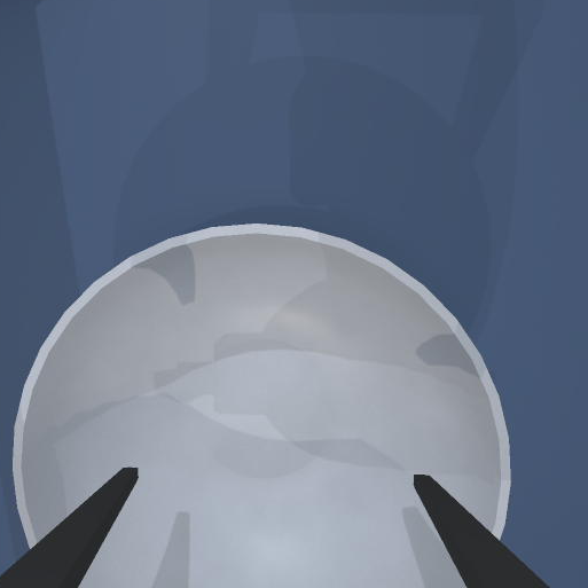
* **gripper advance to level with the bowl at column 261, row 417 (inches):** 2.0
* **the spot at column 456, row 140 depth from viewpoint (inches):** 6.8
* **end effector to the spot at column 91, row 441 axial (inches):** 1.1
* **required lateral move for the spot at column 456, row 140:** right
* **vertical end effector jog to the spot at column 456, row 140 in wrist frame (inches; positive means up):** 4.6
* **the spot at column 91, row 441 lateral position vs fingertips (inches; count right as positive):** -2.9
